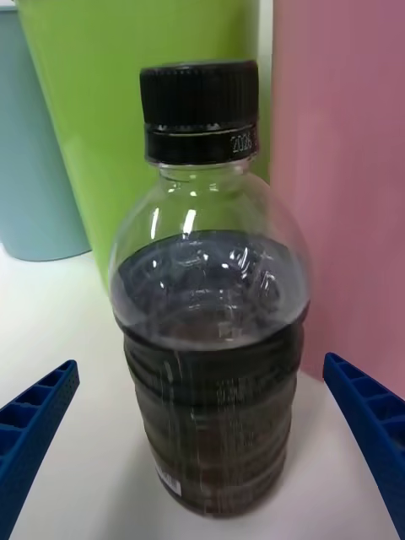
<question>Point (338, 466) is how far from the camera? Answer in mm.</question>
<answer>About 172 millimeters.</answer>
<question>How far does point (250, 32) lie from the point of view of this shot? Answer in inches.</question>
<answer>Depth: 7.4 inches.</answer>
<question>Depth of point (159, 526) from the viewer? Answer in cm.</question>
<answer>Close to 15.5 centimeters.</answer>
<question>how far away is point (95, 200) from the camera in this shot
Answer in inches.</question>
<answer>Roughly 9.2 inches.</answer>
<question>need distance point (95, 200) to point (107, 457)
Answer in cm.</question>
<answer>It's about 16.4 centimeters.</answer>
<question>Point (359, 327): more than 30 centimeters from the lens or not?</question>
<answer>Nope.</answer>
